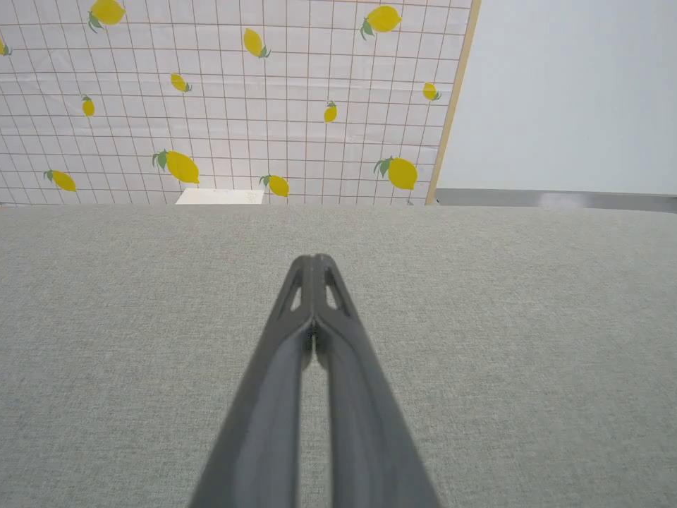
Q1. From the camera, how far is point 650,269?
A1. About 0.380 m

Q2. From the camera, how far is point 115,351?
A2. About 0.228 m

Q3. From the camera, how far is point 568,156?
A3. About 1.130 m

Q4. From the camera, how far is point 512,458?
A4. About 0.202 m

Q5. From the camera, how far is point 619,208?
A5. About 1.264 m

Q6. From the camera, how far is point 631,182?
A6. About 1.206 m

